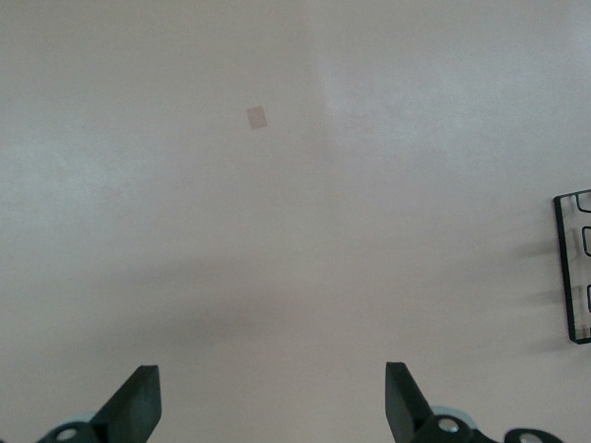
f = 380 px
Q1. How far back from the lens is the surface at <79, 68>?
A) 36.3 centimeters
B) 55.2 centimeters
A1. B

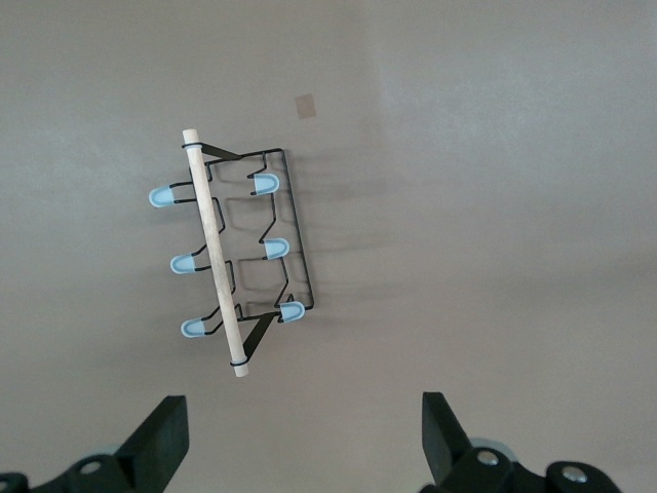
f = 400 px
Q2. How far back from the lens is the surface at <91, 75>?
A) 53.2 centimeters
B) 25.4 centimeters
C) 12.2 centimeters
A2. A

